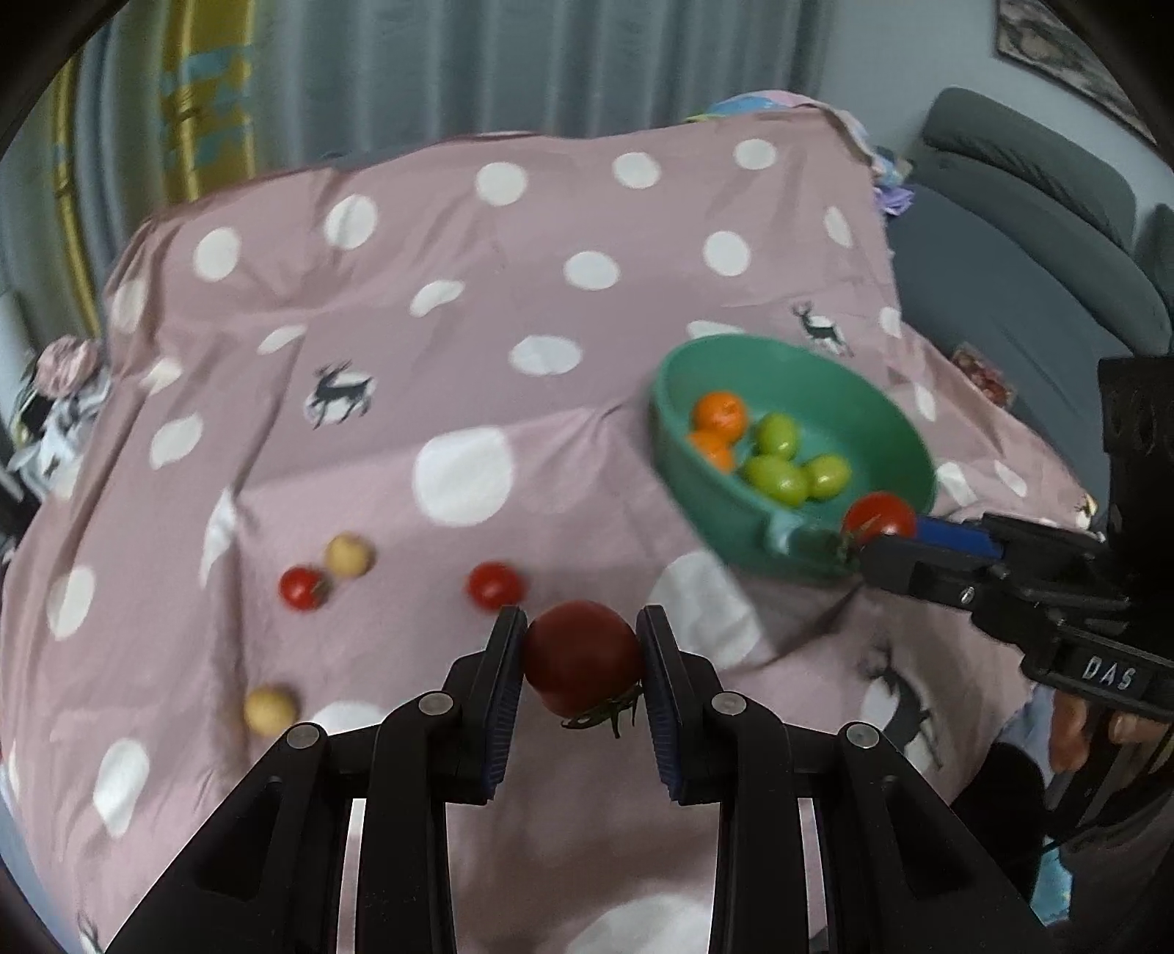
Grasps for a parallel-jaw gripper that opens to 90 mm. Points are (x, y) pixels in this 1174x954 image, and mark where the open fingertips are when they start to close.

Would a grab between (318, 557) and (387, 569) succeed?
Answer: Yes

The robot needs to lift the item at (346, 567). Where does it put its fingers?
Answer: [[312, 556], [395, 563]]

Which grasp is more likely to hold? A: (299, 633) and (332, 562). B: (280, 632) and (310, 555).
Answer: B

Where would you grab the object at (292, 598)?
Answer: [[273, 589], [338, 604]]

